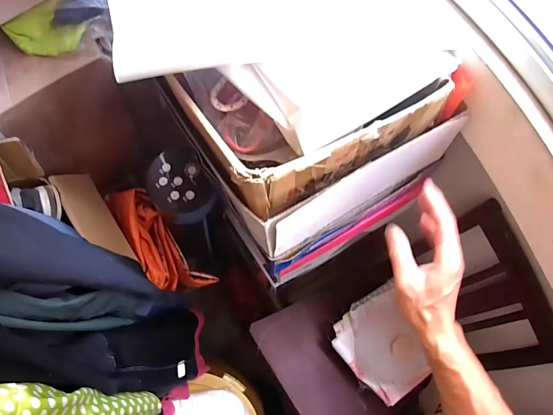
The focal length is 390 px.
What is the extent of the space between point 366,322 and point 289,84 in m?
0.658

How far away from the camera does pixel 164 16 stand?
34.6cm

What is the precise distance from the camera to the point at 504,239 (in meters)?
0.617

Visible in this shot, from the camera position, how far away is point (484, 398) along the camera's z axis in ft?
1.158

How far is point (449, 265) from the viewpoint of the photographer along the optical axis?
1.288 feet

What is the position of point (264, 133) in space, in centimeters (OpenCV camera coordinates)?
(-1.3, -8.1, 41.8)

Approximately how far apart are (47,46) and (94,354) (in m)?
0.510

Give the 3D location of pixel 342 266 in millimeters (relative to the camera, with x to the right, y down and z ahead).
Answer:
(206, 180, 1175)

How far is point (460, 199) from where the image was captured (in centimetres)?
64.0

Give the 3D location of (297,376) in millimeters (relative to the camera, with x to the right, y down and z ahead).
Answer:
(55, 394, 841)

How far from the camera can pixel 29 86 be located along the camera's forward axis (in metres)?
0.532

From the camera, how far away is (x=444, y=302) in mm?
388

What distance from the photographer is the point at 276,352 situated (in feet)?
2.801

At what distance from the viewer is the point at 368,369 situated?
2.749 feet
